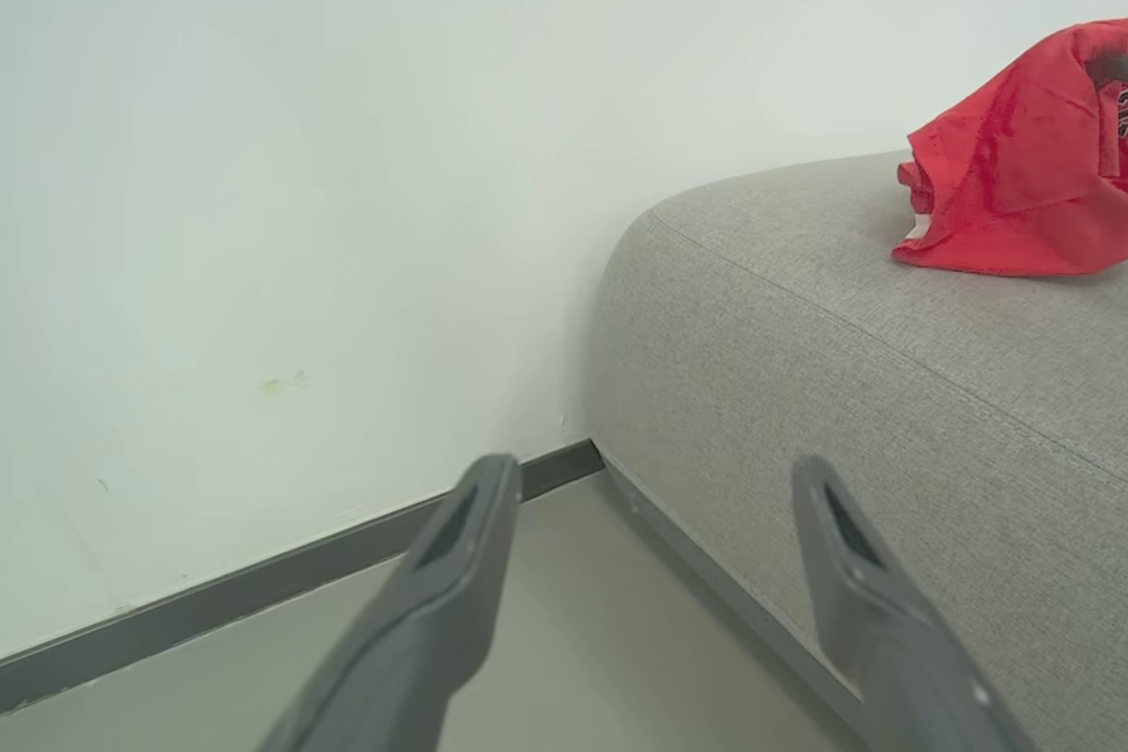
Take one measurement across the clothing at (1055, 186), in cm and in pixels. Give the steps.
Physical size ≈ 13.1 cm
Edge pixels: (983, 86), (1112, 264)
Size in the image = √((1112 - 983)² + (264 - 86)²) = 220 px
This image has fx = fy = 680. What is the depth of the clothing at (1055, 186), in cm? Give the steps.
Distance from the camera = focal length · physical size / size in the image = 680 · 13.1 / 220 = 40.5 cm
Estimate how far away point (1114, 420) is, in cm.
33.5
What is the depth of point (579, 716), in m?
0.540
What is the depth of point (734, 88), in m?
0.615
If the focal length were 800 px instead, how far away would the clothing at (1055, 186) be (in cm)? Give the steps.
Distance from the camera = focal length · physical size / size in the image = 800 · 13.1 / 220 = 47.6 cm
